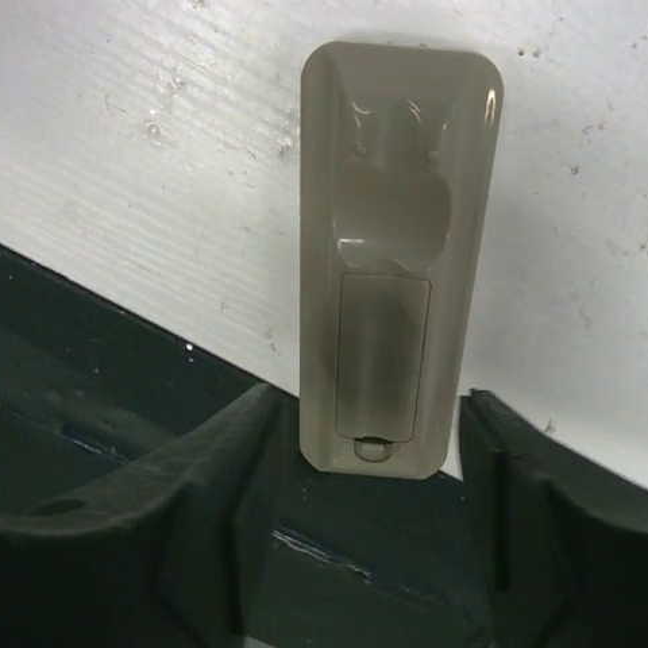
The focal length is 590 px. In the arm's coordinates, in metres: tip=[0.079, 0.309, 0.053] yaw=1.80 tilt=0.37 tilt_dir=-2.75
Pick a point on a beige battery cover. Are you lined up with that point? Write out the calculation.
Beige battery cover: pixel (401, 104)
Going straight down, the gripper lands at: (376, 351)
Offset right in the image ~ 0.005 m
Offset up in the image ~ 0.067 m
Image right, in the arm's axes = (cos(yaw), sin(yaw)) = (cos(1.80), sin(1.80)) = (-0.227, 0.974)
Image up, in the arm's axes = (-sin(yaw), cos(yaw)) = (-0.974, -0.227)
Move = offset right * image right + offset up * image up = 0.005 * (-0.227, 0.974) + 0.067 * (-0.974, -0.227) = (-0.066, -0.010) m
Target = tip + move = (0.079, 0.309) + (-0.066, -0.010) = (0.013, 0.299) m
Length of the move = sqrt((-0.066)**2 + (-0.010)**2) = 0.067 m
Lined up (within 0.02 m)? 0.067 >= 0.02, so no
